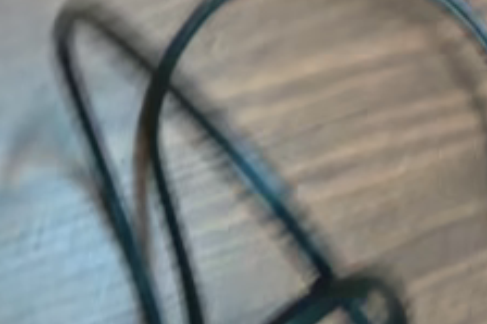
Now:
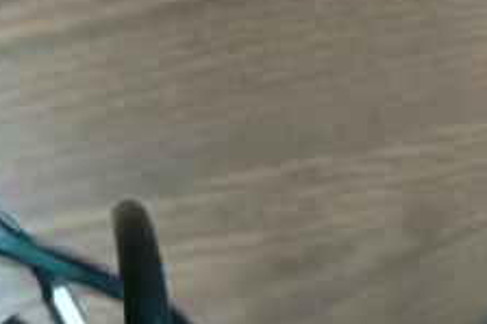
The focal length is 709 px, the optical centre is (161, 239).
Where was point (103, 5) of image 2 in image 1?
out of view
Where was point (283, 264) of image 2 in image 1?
out of view
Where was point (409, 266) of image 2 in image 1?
out of view
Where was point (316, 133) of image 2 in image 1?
out of view
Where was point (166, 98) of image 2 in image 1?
out of view
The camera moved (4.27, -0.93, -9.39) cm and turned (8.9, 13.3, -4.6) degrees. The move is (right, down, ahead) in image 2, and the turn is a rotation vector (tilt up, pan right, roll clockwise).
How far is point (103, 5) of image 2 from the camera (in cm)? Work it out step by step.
Same point in image 1: out of view, so can't triangulate
Depth by eye ~ 39.7 cm
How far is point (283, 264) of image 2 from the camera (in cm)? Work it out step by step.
Same point in image 1: out of view, so can't triangulate
Depth by eye ~ 40.4 cm
